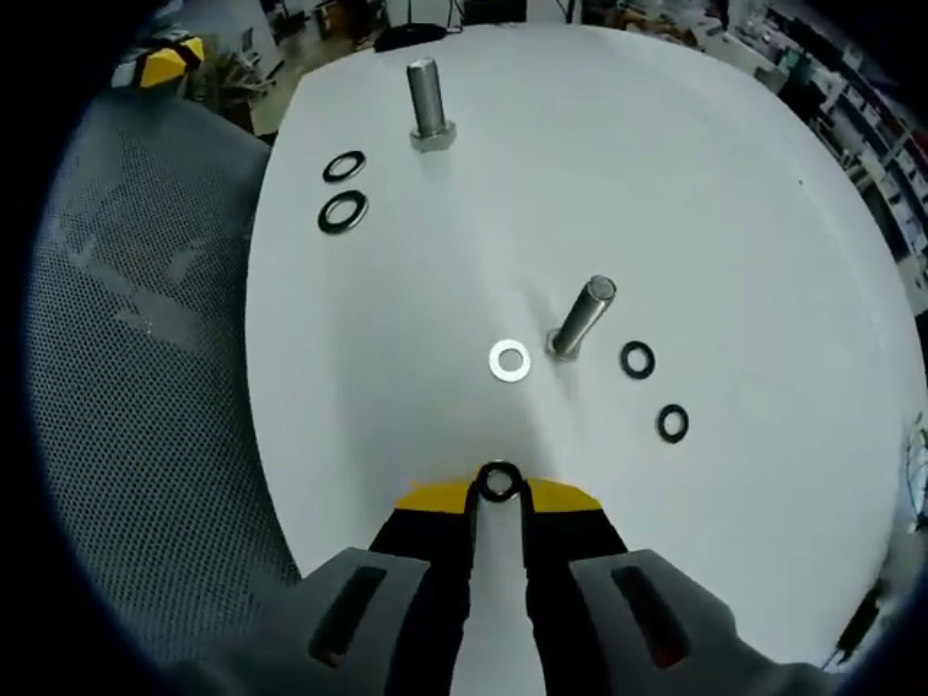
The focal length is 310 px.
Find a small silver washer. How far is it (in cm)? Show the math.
Location: (508, 376)
Edge pixels: (509, 340), (509, 382)
Apparent span = 382 − 340 = 42 px
Actual span ≈ 2.0 cm
Distance from the camera = focal length × actual span ÷ apparent span = 310 × 2.0 ÷ 42 = 14.8 cm
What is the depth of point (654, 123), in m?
0.204
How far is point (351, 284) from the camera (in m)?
0.155
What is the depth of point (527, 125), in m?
0.195
